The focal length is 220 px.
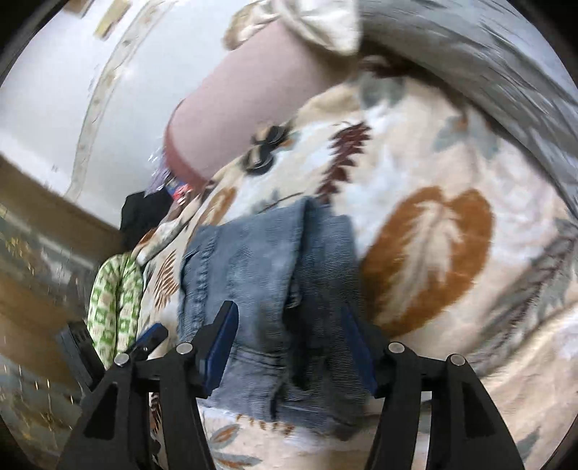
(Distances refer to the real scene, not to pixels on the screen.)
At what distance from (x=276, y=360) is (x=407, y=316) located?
0.102 meters

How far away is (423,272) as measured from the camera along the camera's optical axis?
0.147 meters

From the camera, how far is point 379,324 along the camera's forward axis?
0.155m

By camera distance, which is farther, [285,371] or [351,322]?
[285,371]

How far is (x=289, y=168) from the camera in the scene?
0.310 m

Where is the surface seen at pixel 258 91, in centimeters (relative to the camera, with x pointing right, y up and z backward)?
(-5.7, 30.2, -34.9)

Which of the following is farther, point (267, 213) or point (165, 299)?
point (165, 299)

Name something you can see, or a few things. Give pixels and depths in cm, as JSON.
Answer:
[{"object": "pants", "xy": [267, 289], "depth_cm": 16.5}]

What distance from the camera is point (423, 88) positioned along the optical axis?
187 millimetres

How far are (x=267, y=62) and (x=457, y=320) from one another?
18.66 inches

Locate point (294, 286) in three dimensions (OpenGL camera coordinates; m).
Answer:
(0.005, -0.030, -0.169)

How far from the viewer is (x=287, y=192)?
0.289 meters

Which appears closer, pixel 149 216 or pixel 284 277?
pixel 284 277

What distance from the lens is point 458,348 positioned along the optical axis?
0.105 metres

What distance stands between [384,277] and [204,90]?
52.2cm

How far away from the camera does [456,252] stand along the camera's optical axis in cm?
13.2

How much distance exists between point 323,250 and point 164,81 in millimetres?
773

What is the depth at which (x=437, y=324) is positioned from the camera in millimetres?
124
